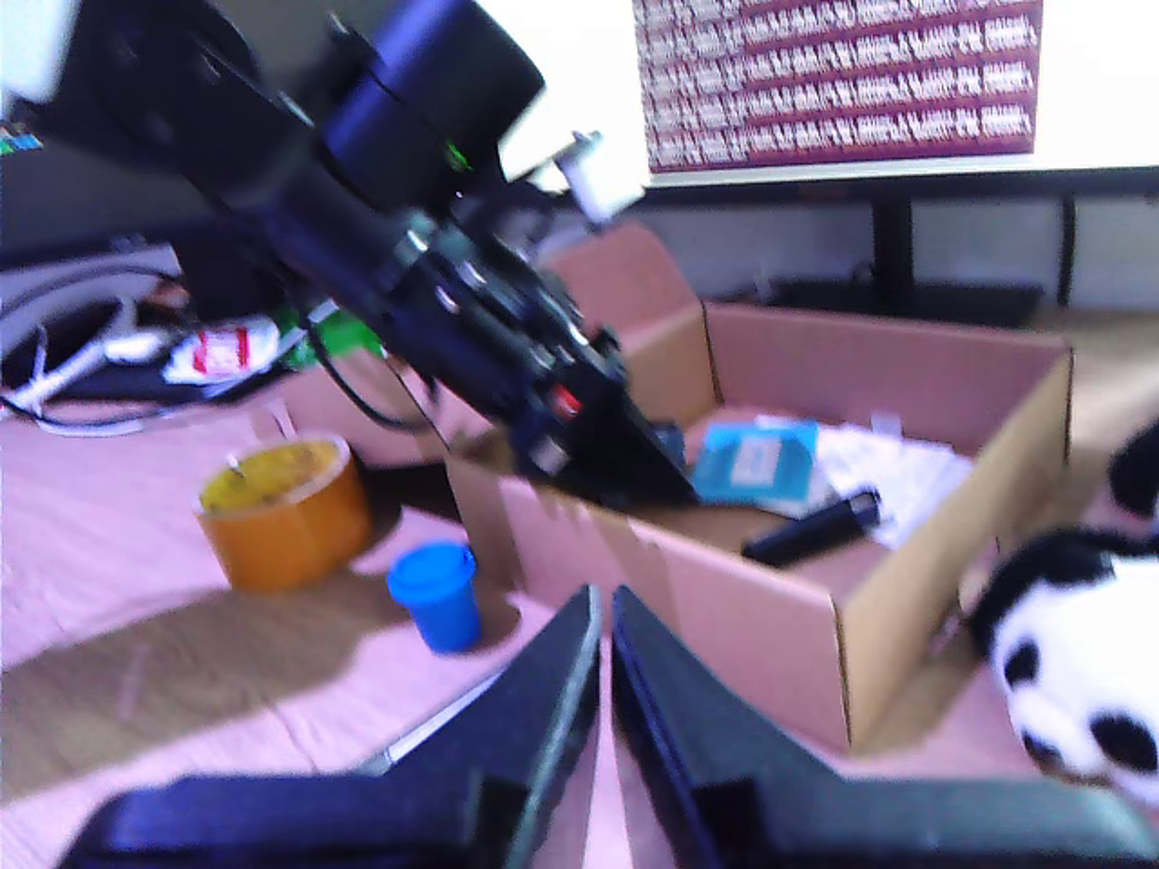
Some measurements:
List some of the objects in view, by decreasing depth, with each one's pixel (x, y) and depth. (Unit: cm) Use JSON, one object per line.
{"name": "cardboard box", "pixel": [308, 401], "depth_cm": 47.8}
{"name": "computer monitor", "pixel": [884, 104], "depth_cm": 45.0}
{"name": "blue square packet", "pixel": [736, 464], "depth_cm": 44.8}
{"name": "orange tape roll", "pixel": [290, 515], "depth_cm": 42.1}
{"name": "white paper", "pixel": [911, 478], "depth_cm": 40.7}
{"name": "black marker", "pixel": [823, 529], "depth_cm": 36.6}
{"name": "blue plastic cup", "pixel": [435, 582], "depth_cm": 34.5}
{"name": "cardboard box", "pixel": [823, 647], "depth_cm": 25.8}
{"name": "panda plush toy", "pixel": [1067, 625], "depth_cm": 25.0}

